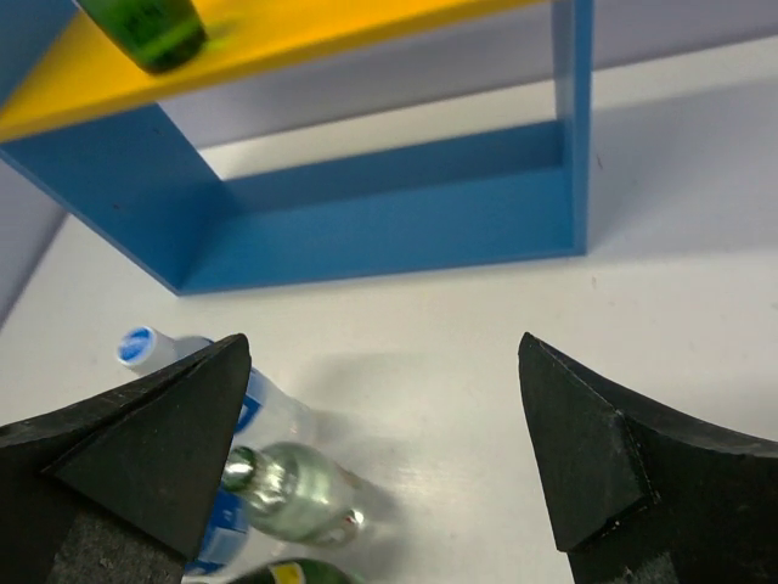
Give me the range from the camera to the Pocari bottle at 274,416. Answer: around 40.9 cm
Tell me the sideways offset of the Pocari bottle at 274,416 relative to the end effector. Answer: left by 10.3 cm
From the jaws, how far left or right is the dark green bottle at 161,33? Answer: left by 16.8 cm
Robot, how far forward along the gripper's pointing direction is the dark green bottle at 161,33 from your fingertips? Answer: around 27.7 cm
